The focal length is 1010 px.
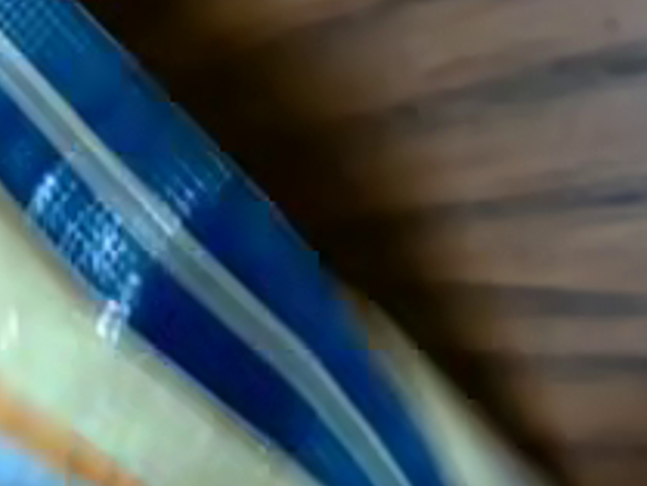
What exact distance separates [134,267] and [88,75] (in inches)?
0.64

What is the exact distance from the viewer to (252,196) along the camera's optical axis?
0.082 m

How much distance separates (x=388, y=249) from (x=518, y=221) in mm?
13

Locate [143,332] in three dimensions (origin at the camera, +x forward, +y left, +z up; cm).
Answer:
(8.1, 1.5, -0.7)

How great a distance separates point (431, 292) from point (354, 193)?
0.011 m

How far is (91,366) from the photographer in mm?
82

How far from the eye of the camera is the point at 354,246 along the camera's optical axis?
92 mm

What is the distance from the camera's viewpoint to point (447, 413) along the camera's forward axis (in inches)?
3.16

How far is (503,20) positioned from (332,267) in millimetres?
28

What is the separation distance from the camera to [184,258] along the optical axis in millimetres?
80

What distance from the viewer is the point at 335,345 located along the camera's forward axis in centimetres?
8.0

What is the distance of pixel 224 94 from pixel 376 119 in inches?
0.67

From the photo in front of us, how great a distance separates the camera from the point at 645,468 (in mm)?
81

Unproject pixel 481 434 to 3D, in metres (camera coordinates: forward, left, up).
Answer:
(0.081, -0.013, -0.016)

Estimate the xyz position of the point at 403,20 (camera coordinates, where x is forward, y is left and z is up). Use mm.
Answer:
(85, -6, 18)

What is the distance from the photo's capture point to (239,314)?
0.080 m

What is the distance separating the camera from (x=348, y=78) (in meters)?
0.089

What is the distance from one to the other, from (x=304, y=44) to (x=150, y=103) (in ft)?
0.054
